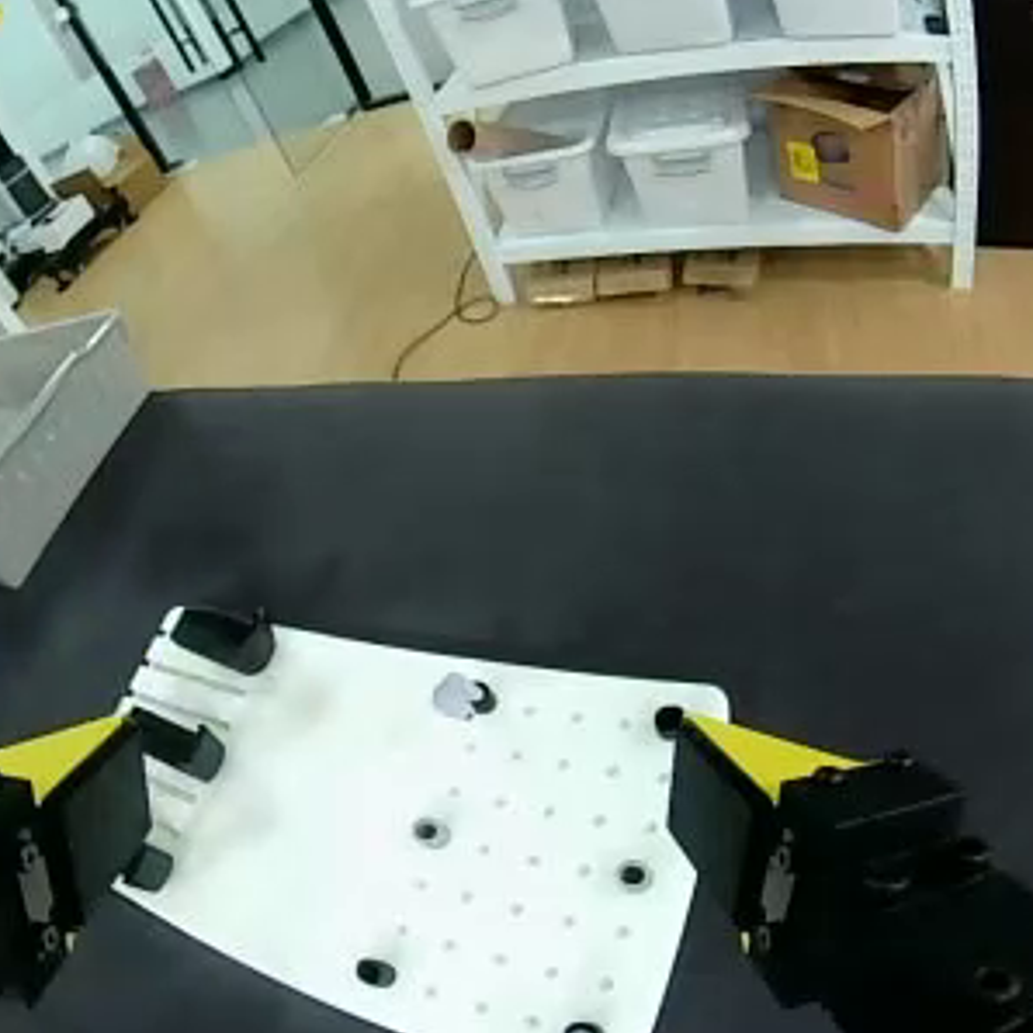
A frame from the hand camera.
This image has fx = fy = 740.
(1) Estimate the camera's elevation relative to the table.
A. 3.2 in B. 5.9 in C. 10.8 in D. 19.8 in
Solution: C. 10.8 in
